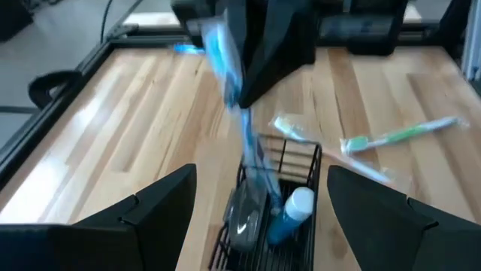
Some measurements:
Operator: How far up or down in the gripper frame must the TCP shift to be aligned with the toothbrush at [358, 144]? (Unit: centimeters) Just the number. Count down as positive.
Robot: 6.9
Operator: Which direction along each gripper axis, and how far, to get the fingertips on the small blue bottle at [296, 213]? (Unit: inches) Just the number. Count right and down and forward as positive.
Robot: (1.4, 2.8, 2.8)
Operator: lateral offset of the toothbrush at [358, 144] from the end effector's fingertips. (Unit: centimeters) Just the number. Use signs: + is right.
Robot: 15.1
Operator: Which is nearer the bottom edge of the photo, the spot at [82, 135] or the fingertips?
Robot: the fingertips
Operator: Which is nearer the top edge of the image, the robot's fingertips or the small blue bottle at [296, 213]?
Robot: the robot's fingertips
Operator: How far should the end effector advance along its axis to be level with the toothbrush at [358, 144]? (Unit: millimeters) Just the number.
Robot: 220
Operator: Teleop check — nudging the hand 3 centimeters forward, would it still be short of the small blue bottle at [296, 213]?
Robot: yes
